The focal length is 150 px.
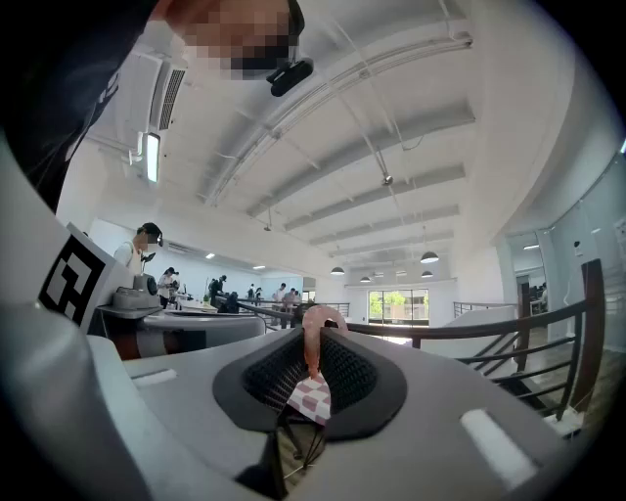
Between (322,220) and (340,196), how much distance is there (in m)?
1.215

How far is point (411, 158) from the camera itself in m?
2.292

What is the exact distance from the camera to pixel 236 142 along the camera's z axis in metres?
2.011

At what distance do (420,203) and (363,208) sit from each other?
1608 mm

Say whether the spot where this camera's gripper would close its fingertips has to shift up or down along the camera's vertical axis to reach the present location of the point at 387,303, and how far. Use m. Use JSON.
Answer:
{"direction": "down", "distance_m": 2.007}

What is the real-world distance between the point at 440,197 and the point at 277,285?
5.918 meters

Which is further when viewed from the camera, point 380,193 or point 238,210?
point 238,210

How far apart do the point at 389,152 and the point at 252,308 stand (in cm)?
336.9

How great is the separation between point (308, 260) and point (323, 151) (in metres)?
4.207

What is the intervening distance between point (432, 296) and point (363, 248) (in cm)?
338.2

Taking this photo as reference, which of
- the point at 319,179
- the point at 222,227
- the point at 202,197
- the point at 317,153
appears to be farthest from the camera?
the point at 222,227

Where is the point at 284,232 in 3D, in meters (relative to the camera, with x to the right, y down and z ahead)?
(-1.033, -0.746, 5.162)

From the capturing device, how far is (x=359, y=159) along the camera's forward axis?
2279 mm

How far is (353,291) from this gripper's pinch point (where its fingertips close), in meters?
6.532

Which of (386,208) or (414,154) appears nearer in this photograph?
(414,154)

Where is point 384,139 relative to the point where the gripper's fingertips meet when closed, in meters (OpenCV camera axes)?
(1.192, -1.938, 1.835)

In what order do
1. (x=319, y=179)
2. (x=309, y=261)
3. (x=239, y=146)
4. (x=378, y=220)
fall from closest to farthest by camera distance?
(x=239, y=146) → (x=319, y=179) → (x=378, y=220) → (x=309, y=261)

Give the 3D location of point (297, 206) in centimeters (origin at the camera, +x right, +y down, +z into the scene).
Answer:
(-44.5, -134.7, 415.7)

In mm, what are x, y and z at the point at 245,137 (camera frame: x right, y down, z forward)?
(-1100, -1901, 1930)

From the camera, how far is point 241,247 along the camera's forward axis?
13.781ft

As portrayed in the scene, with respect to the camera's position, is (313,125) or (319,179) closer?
(313,125)

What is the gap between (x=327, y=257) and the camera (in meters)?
6.650

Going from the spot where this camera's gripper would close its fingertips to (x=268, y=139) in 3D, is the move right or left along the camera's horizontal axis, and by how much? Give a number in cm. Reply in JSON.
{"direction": "left", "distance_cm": 65.9}

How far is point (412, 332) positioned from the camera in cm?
84.1

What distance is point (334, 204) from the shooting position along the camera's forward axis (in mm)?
4129

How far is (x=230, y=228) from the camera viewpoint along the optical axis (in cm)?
398.8

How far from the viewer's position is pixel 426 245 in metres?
4.837
